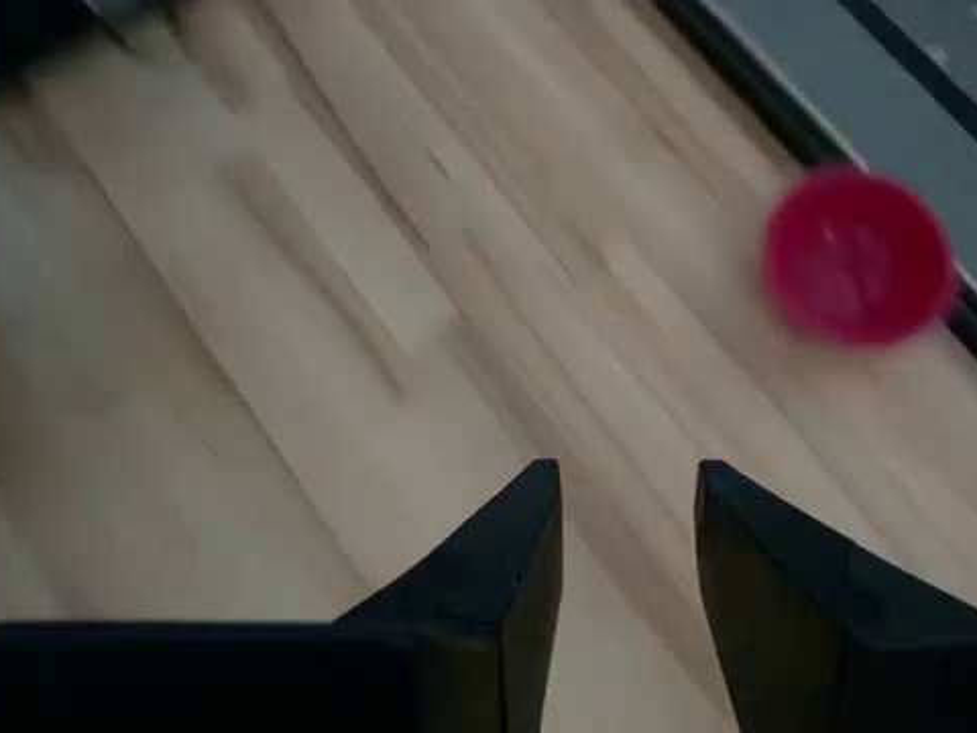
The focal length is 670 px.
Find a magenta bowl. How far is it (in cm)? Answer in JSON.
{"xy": [859, 257], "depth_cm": 41.5}
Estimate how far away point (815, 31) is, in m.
1.565
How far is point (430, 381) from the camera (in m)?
0.403
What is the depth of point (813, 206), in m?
0.403
